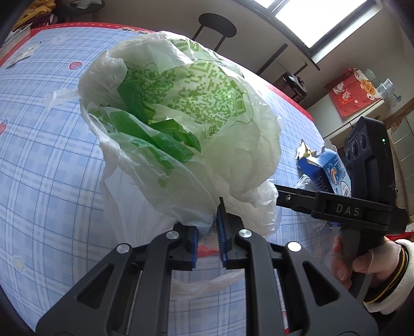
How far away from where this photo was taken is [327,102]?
1269 millimetres

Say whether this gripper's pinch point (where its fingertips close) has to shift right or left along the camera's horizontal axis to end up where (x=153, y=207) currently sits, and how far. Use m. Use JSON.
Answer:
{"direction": "left", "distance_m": 0.032}

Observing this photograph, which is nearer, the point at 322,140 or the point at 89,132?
the point at 89,132

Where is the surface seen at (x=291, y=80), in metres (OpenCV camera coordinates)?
(0.643, -0.649, 0.974)

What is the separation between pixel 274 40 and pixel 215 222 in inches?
56.34

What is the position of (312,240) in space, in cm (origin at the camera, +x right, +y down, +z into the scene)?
(22.6, 16.0, 26.1)

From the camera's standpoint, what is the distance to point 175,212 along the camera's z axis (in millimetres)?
91

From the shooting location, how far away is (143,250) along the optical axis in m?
0.067

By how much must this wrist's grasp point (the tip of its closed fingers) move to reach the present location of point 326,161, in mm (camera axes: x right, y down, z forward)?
(220, -43, 105)

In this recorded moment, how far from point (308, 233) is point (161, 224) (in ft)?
1.028

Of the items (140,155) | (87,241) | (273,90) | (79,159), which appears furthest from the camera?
(273,90)

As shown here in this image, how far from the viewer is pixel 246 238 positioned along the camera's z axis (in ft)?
0.232

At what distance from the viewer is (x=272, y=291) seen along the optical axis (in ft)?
0.129

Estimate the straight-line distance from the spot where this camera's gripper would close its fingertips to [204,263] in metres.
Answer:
0.077

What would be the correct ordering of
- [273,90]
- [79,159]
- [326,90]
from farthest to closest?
1. [326,90]
2. [273,90]
3. [79,159]

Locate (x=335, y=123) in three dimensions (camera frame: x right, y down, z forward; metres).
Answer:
(1.307, -0.426, 1.201)

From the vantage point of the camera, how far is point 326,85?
4.135ft

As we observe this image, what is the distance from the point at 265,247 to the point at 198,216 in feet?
0.143

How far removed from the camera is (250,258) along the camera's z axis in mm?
60

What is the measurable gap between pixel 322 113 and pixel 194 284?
1.878m

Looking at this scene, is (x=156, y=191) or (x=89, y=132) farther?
(x=89, y=132)

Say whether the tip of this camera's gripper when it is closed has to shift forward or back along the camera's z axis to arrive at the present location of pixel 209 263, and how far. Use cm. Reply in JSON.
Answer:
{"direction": "forward", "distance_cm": 2.5}

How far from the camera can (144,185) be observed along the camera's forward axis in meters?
0.088

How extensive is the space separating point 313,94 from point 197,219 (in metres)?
2.036

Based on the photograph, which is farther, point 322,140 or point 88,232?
point 322,140

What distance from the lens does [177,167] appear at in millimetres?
91

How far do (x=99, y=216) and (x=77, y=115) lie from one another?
129mm
